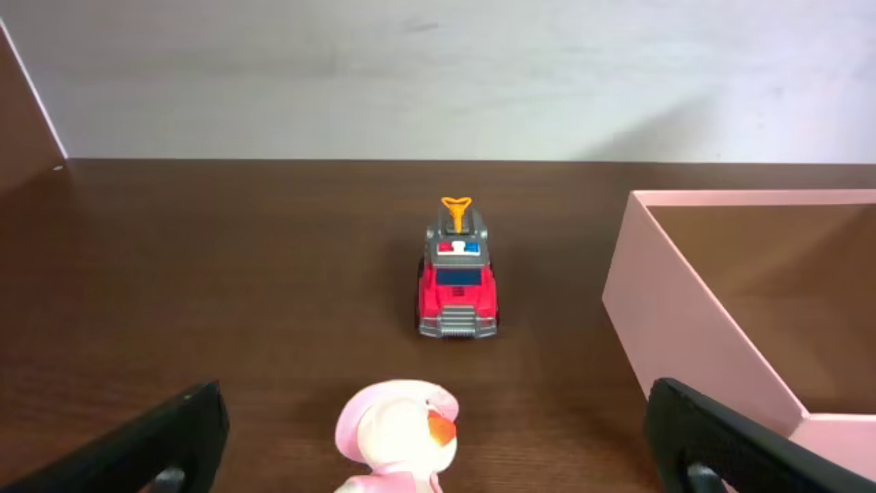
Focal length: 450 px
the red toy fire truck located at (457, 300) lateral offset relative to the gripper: 1.3cm right
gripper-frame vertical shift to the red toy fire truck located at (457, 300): 10.5cm down
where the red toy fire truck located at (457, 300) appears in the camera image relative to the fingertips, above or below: above
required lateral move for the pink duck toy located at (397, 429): left
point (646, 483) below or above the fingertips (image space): below
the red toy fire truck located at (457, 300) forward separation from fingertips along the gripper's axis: 20.4cm
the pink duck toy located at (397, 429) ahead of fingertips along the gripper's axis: 9.4cm
